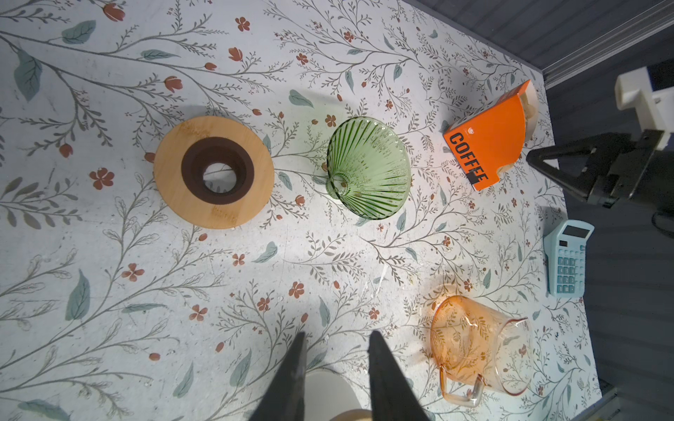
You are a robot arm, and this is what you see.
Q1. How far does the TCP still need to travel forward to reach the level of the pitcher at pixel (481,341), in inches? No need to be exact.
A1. 5 in.

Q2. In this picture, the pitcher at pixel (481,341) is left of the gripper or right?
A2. Right.

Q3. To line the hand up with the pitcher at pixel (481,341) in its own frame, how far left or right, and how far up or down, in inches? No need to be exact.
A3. 7 in right, then 7 in down.

